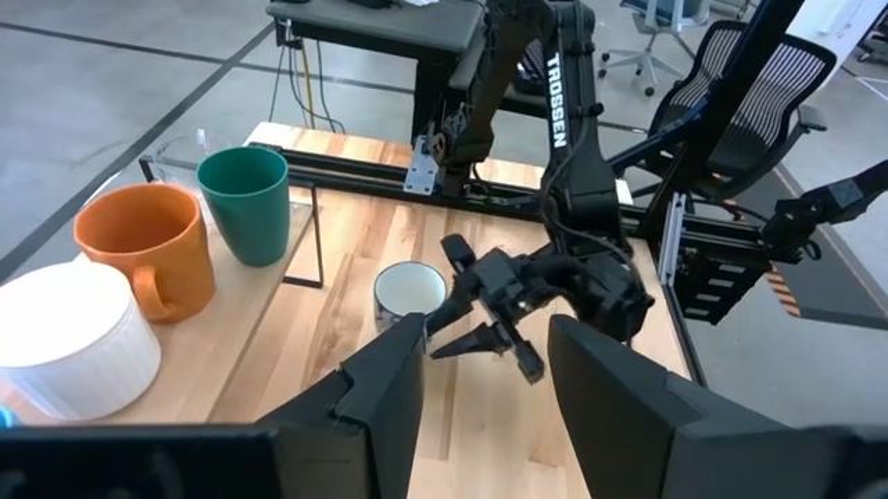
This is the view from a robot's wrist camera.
fingertip-to-orange mug near [140, 229] lateral offset (mm; count right as positive):
-282
sensor-to-teal-green cup near [242, 173] distance (mm):
448
the orange mug near [140, 229] z-depth (mm):
393
